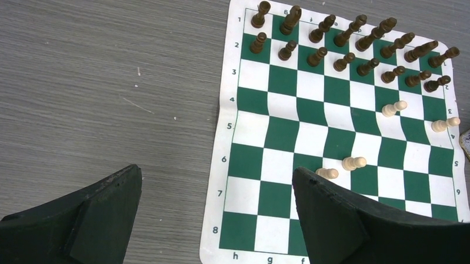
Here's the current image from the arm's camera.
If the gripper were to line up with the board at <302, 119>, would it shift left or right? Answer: right
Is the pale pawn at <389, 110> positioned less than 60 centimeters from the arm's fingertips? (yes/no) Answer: yes
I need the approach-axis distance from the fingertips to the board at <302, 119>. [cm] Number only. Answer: 12.9
